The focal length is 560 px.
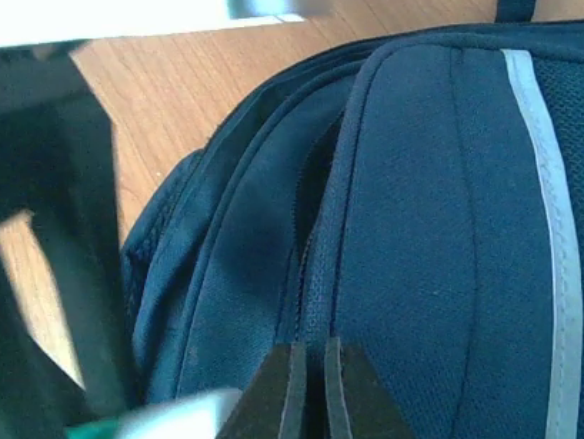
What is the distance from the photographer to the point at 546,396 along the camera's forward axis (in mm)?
137

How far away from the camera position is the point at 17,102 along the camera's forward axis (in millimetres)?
102

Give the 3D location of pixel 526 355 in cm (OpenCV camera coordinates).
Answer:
(5.8, 3.4, 14.0)

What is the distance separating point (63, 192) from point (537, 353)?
118mm

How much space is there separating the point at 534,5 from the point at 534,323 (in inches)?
10.67

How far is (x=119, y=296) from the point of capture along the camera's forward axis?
0.416 feet

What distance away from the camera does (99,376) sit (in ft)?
0.429

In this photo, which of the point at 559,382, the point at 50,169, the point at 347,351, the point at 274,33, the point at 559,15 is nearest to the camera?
the point at 347,351

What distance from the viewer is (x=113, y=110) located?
38.8 cm

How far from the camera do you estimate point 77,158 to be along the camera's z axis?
11.6 cm

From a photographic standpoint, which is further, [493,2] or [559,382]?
[493,2]

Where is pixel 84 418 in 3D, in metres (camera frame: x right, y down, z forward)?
(-0.048, 0.046, 0.134)

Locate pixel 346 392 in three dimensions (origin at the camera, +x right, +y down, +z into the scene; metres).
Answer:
(0.007, 0.022, 0.075)

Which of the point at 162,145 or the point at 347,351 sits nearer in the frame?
the point at 347,351

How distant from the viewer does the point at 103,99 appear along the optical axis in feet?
1.293

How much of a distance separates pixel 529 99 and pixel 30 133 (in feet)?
0.456

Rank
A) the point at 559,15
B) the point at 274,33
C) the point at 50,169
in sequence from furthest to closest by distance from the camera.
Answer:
the point at 274,33 → the point at 559,15 → the point at 50,169

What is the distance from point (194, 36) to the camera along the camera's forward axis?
0.395 metres

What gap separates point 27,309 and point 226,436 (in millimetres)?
328

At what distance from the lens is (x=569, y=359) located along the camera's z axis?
141mm

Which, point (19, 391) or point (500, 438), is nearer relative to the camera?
point (19, 391)

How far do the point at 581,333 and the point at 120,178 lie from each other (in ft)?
0.979
